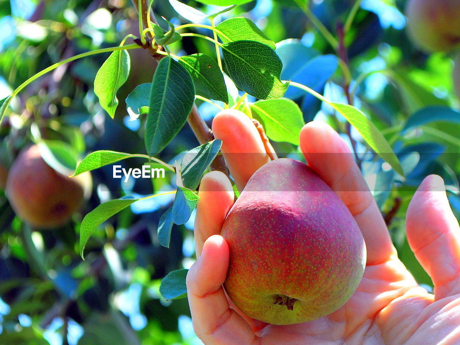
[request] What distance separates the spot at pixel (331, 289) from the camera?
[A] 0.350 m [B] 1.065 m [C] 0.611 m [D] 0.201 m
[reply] A
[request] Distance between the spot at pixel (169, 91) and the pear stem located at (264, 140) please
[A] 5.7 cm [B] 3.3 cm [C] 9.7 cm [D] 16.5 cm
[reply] C
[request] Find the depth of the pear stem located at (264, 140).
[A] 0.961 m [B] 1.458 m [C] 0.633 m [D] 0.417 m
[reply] D
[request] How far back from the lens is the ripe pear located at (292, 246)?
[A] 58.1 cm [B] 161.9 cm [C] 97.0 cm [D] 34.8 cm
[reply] D
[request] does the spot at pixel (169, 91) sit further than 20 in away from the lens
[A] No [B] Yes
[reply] A
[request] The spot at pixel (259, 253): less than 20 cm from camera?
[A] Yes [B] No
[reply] B
